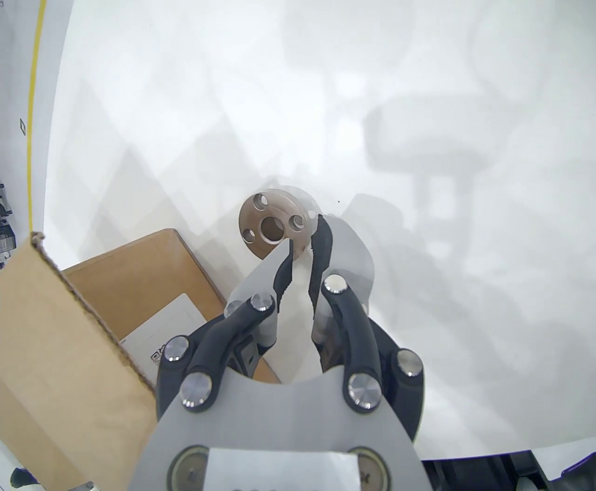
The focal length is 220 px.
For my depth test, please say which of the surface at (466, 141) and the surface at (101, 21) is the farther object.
The surface at (101, 21).
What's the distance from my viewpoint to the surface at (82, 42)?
~19.7 cm.
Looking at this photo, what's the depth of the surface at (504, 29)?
~8.7 cm.
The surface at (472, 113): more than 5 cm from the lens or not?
Yes.
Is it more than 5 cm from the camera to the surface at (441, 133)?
Yes.
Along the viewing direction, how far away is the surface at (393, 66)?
~11.3 cm.
